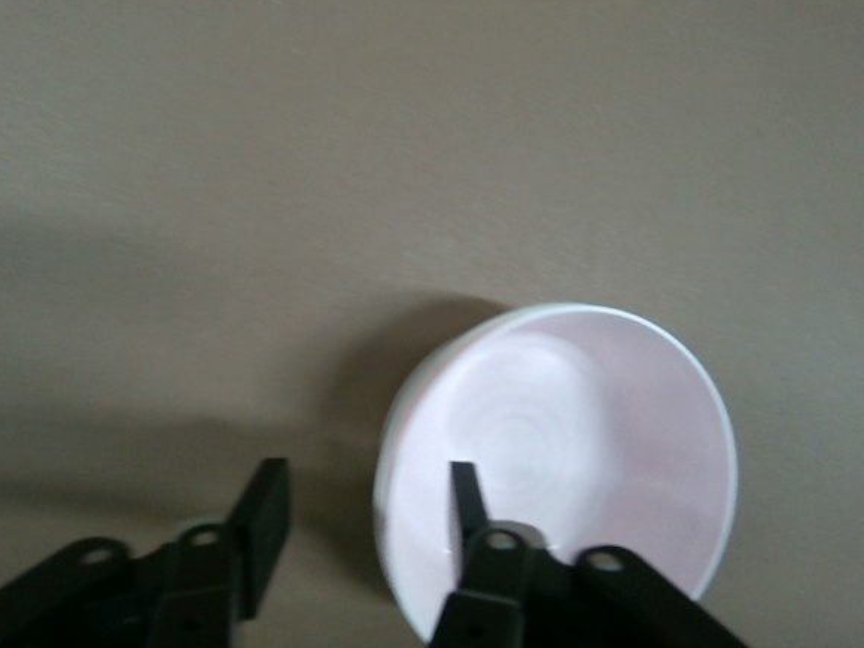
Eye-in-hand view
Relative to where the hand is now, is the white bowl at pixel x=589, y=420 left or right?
right
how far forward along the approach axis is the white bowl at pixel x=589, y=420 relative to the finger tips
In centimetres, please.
roughly 5.0 cm
